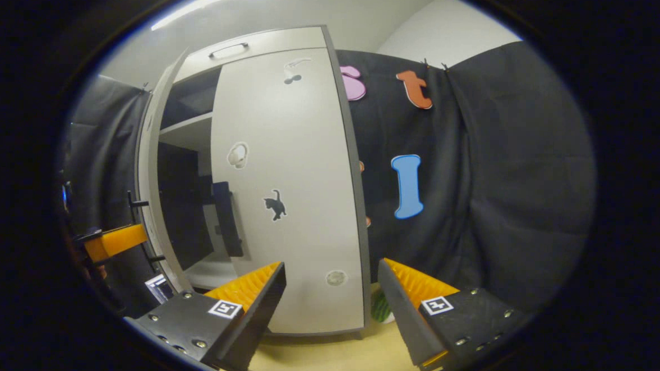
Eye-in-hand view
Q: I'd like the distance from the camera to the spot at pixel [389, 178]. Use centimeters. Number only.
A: 64.3
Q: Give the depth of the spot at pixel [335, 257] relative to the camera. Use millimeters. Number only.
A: 281
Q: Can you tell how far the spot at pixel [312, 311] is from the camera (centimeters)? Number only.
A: 27.6
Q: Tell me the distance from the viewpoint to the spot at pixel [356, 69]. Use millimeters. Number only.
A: 608
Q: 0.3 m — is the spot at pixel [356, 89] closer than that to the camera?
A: no
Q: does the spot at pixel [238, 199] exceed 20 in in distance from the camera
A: no
